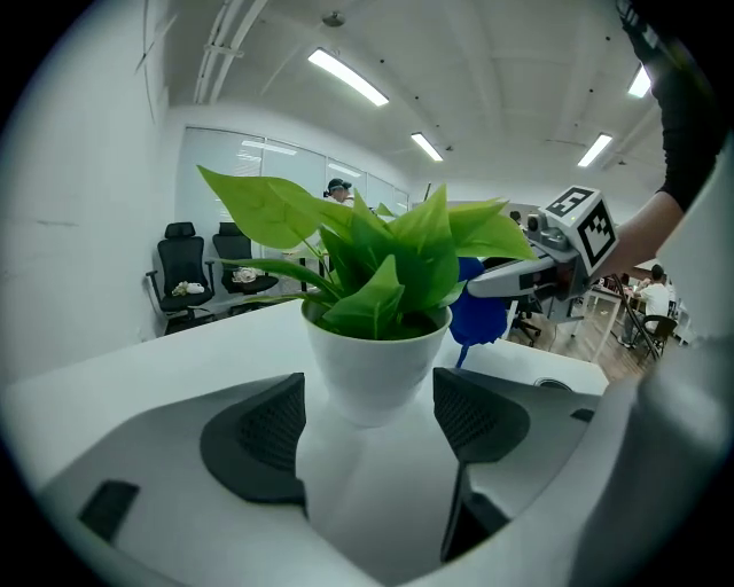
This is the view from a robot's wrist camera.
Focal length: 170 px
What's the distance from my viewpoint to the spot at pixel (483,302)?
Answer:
Roughly 15.7 cm from the viewpoint.
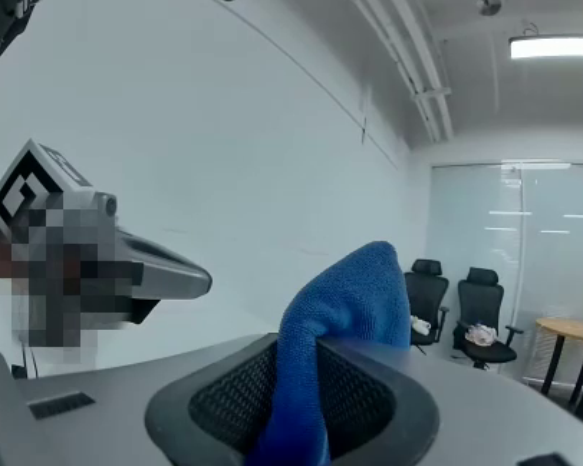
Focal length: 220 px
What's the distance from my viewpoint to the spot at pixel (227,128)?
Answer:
Roughly 87.8 cm from the viewpoint.
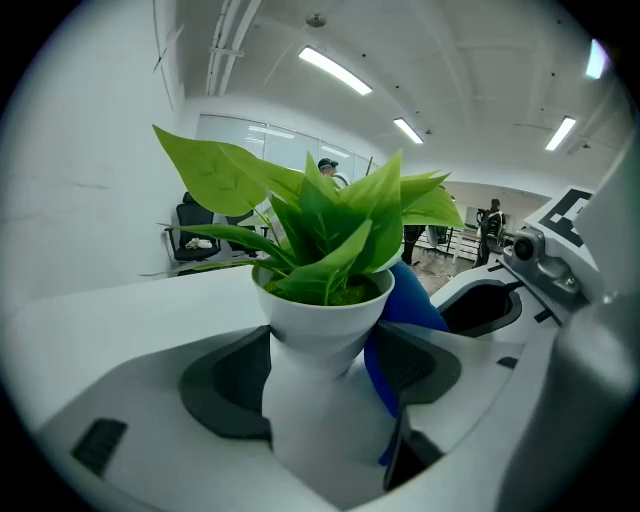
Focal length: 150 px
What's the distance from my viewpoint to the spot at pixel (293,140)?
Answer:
Roughly 230.8 cm from the viewpoint.
